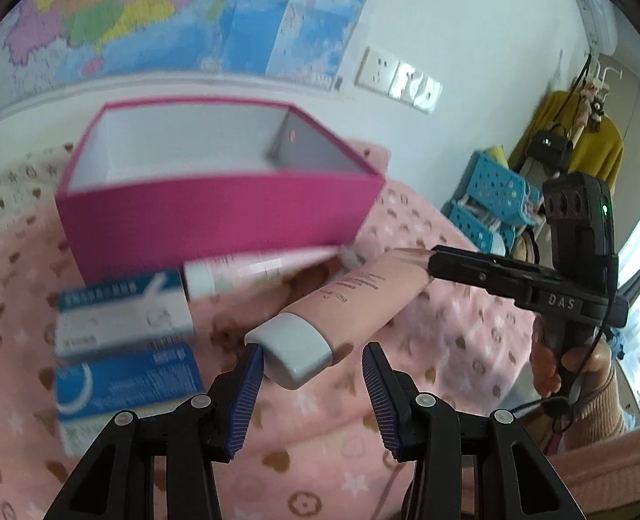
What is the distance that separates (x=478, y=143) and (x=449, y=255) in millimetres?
833

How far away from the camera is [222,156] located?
1.295 ft

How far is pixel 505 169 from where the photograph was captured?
69.6cm

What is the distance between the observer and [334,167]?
33.0 centimetres

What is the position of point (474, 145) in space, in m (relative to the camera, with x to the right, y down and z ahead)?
(0.517, -0.393, 0.749)

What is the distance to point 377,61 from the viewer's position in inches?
16.40

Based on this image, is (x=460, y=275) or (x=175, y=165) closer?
(x=460, y=275)

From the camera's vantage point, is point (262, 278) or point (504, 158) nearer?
point (262, 278)

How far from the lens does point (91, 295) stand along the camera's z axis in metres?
0.16

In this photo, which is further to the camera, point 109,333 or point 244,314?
point 244,314

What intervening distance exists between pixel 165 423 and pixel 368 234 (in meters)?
0.34

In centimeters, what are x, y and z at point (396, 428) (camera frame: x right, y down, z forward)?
(2.3, 4.9, 6.6)

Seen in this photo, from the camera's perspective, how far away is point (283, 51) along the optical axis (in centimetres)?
33.9

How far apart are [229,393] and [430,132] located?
74.1cm

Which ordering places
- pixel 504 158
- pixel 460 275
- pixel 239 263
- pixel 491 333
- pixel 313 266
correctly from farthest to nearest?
pixel 504 158, pixel 491 333, pixel 313 266, pixel 239 263, pixel 460 275

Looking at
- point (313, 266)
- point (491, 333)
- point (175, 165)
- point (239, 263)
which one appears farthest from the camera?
point (175, 165)

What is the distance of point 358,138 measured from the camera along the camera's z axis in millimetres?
544

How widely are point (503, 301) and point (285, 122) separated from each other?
0.46 metres

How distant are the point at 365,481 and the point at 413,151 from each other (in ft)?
2.30

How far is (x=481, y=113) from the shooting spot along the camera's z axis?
0.65 metres

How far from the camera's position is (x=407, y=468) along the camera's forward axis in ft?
0.51

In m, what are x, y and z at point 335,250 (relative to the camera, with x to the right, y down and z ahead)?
(0.015, -0.009, 0.269)
